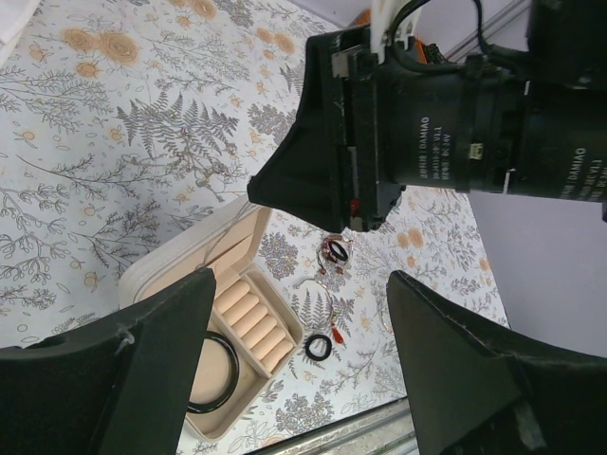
[request] Looking at this photo, what's the depth of pixel (x=435, y=44)?
A) 160.1 in
B) 76.1 in
C) 336.8 in
D) 36.2 in
[reply] D) 36.2 in
[request] Looking at this photo, what's the depth of pixel (x=42, y=31)?
A) 15.3 in
B) 32.6 in
[reply] A) 15.3 in
[request] Looking at this photo, what's the depth of pixel (x=82, y=154)?
A) 9.3 in
B) 14.6 in
[reply] B) 14.6 in
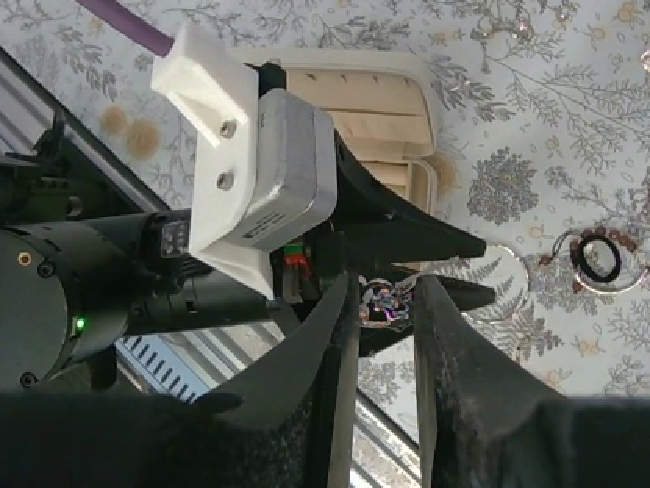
[request] Looking at this photo, what's the depth of pixel (x=33, y=452)?
A) 3.0 in
B) 1.4 in
C) 2.0 in
D) 4.5 in
[reply] B) 1.4 in
[request] Looking at this photo, what's the depth of pixel (x=458, y=221)?
A) 19.8 in
B) 37.3 in
[reply] A) 19.8 in
[request] Looking at this photo, what's the depth of pixel (x=569, y=127)?
A) 18.5 in
B) 34.3 in
[reply] A) 18.5 in
